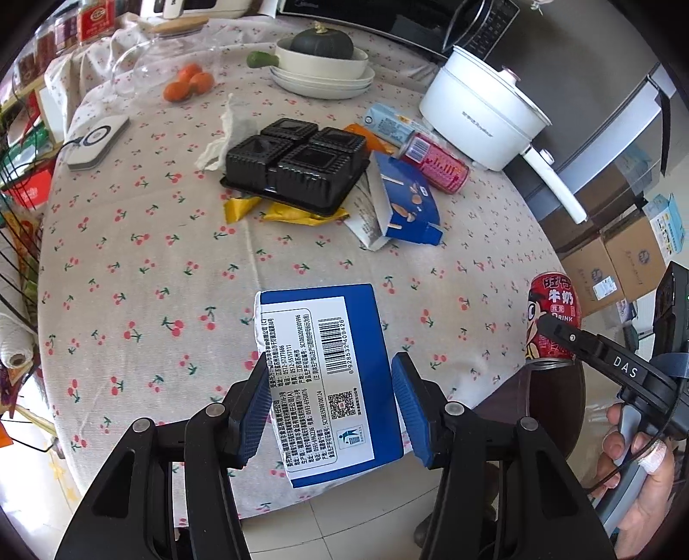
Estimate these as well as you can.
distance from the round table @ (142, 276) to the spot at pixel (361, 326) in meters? ~0.169 m
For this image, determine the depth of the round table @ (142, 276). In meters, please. ~0.163 m
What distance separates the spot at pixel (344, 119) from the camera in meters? ~0.319 m
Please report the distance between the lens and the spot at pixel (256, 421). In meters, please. ~0.078 m
